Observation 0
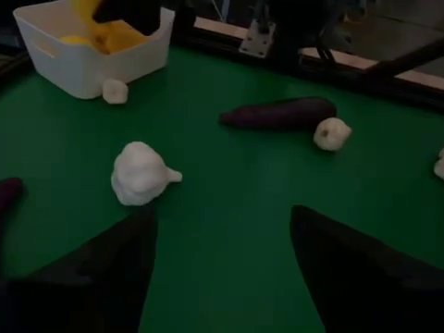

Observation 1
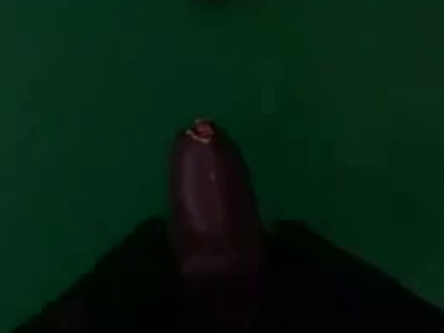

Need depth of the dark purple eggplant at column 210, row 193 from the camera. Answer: Approx. 10.8 centimeters.
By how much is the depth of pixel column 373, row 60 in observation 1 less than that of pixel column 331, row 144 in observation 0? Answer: 20.8 centimeters.
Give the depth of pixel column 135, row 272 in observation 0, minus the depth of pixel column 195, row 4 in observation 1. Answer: -11.0 centimeters.
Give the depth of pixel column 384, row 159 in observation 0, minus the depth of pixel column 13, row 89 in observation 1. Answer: 22.5 centimeters.
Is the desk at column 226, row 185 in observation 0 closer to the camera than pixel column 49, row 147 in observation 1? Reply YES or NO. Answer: NO.
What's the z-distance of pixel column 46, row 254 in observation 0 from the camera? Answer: Approx. 24.5 centimeters.
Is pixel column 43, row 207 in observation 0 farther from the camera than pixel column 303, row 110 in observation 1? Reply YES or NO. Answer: YES.
